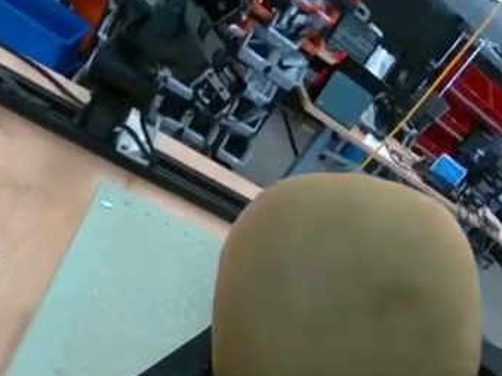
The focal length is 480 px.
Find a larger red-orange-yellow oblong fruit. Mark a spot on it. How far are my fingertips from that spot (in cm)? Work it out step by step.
Where the fingertips would meet: at (326, 342), depth ~ 10.9 cm
Larger red-orange-yellow oblong fruit: at (348, 326), depth ~ 7.7 cm
Ahead = object depth - fingertip depth = 7.7 - 10.9 = -3.2 cm
Right of the fingertips ~ 0.0 cm
Down from the fingertips ~ -0.8 cm
Straight-line distance = sqrt(ahead**2 + right**2 + down**2) = sqrt((-3.2)**2 + 0.0**2 + (-0.8)**2) = 3.3 cm
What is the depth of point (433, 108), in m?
4.162
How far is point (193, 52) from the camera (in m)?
0.455
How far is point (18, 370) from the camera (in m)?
0.211
